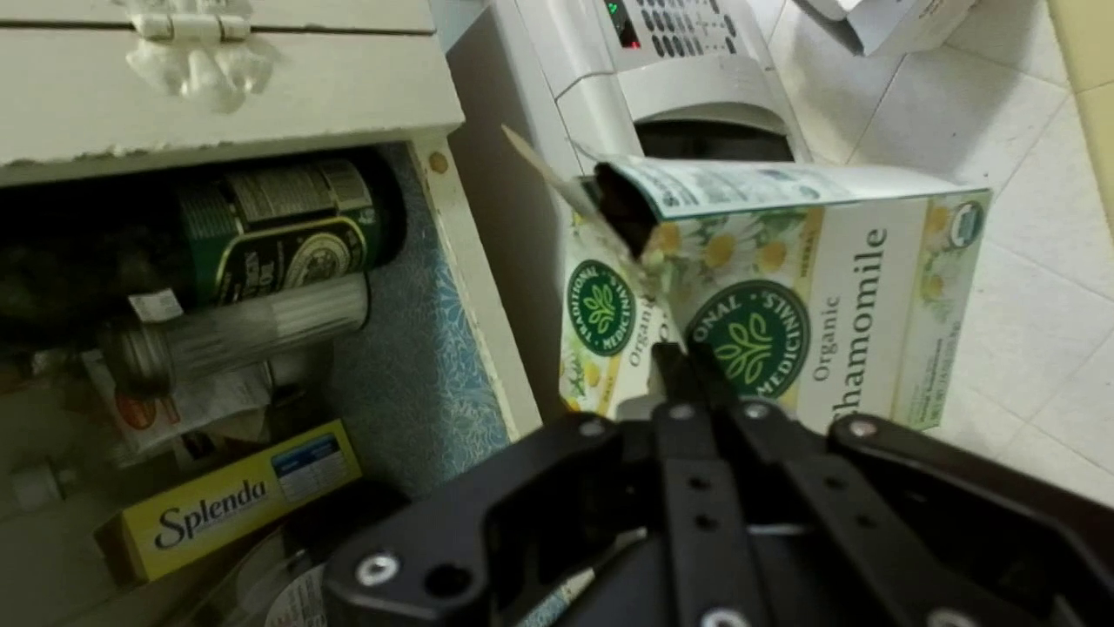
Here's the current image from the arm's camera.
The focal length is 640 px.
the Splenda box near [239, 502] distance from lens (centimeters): 43.3
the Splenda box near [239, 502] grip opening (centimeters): 4.8
